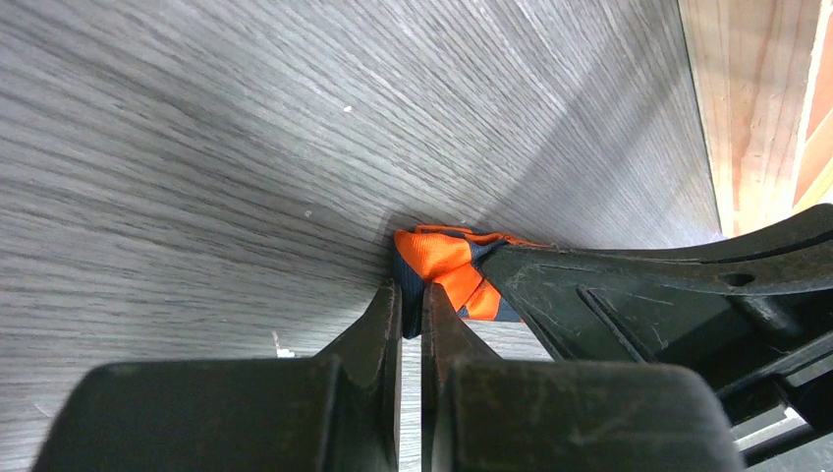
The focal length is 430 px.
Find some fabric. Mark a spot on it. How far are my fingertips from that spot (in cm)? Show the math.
Where the fingertips would meet: pixel (409, 289), depth ≈ 14.9 cm
Fabric: pixel (441, 251), depth ≈ 14.4 cm
Ahead = object depth - fingertip depth = 14.4 - 14.9 = -0.5 cm
Right of the fingertips ≈ 1.1 cm
Down from the fingertips ≈ -1.4 cm
Distance = √(ahead² + right² + down²) = √((-0.5)² + 1.1² + (-1.4)²) = 1.8 cm
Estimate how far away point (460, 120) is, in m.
0.136
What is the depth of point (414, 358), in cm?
8.0
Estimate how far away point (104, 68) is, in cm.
7.6
